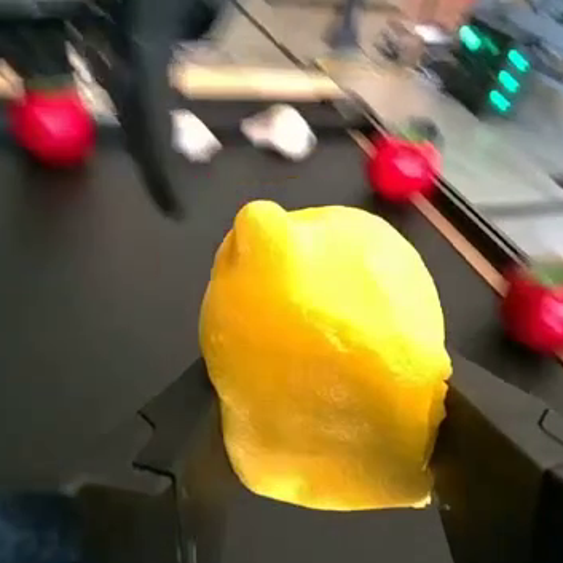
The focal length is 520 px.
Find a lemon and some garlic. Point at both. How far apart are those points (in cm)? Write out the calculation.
Lemon: pixel (322, 340), depth ≈ 7.7 cm
Garlic: pixel (278, 129), depth ≈ 55.4 cm
Gap in the image plane ≈ 17.5 cm
Depth gap = 55.4 - 7.7 = 47.7 cm
Straight-line distance = sqrt(gap in the image plane^2 + depth gap^2) = sqrt(17.5^2 + 47.7^2) = 50.8 cm
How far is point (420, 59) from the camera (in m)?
3.641
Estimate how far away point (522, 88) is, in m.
3.191
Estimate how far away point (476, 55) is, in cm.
323.9
